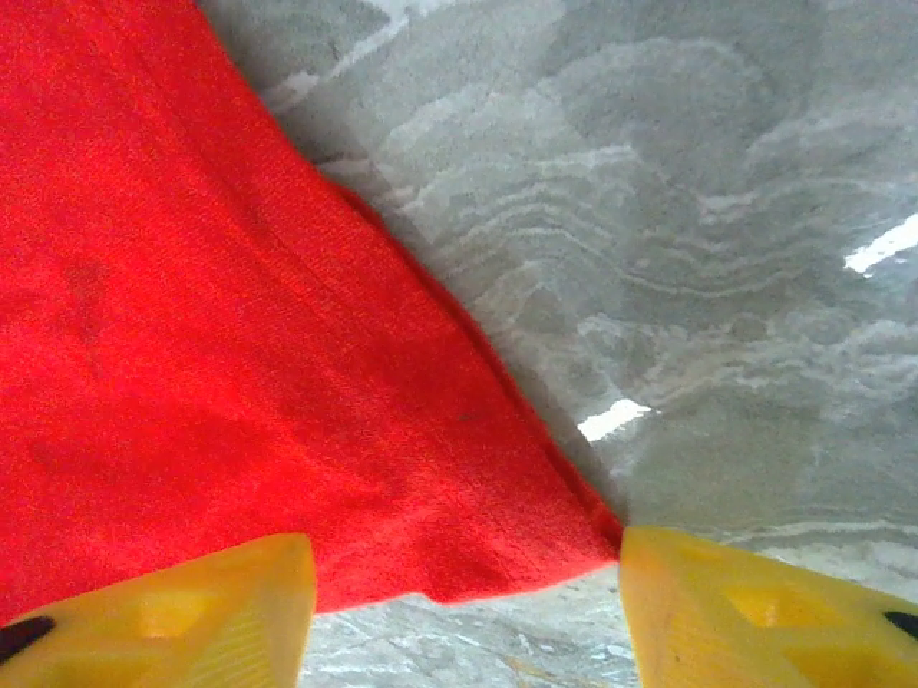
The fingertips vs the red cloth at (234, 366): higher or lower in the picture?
lower
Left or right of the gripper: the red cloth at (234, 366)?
left
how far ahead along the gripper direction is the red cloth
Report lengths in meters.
0.025
